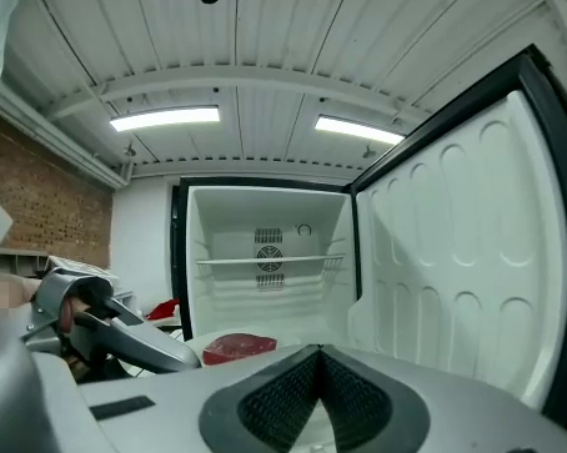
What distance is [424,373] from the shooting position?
0.052 metres

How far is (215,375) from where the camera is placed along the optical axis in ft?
0.221

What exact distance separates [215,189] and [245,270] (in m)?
0.277

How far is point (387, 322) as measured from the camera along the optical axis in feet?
0.931

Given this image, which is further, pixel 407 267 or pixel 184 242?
pixel 184 242

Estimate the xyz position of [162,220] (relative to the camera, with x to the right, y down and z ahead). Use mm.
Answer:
(-2145, -154, 3216)

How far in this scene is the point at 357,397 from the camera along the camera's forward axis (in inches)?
2.29

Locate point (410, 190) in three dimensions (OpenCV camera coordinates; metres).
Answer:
(0.190, -0.062, 0.249)

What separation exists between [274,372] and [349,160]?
3.808m

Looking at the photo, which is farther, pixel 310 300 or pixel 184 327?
pixel 310 300

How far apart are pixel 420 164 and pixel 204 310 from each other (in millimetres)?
524

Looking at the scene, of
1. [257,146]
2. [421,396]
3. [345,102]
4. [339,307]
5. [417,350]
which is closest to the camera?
[421,396]

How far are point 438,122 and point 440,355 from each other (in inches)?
12.18

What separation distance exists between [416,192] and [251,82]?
198.0cm

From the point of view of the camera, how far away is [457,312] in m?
0.147

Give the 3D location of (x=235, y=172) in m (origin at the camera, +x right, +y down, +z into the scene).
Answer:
(-0.877, -0.973, 3.455)

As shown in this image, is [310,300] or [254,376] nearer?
[254,376]

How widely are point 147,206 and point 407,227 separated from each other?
4.001 m

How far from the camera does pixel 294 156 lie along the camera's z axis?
3339 millimetres

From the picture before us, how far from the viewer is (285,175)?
3631 millimetres

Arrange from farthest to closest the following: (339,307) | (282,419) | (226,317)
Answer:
1. (226,317)
2. (339,307)
3. (282,419)

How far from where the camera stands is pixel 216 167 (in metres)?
3.373

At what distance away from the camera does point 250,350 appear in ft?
0.528
